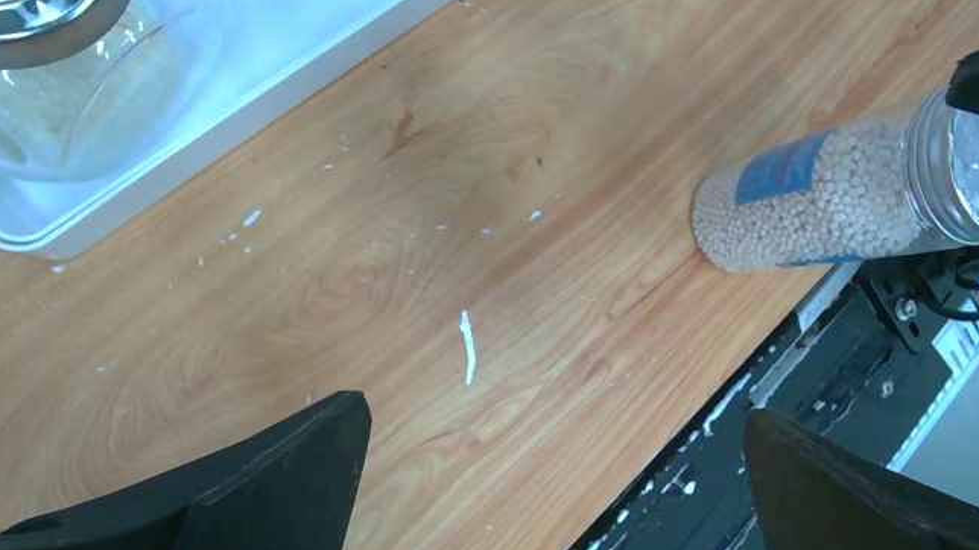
State whether the white tray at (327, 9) appears left or right of the gripper.
Left.
how much further forward from the jaw tips to the white tray
20.0 centimeters.
Would a move to the left bring the gripper in line with the blue label at (779, 172)?
No.
What advance is still needed to bring the fingertips level with the blue label at (779, 172)?
16.1 centimeters.
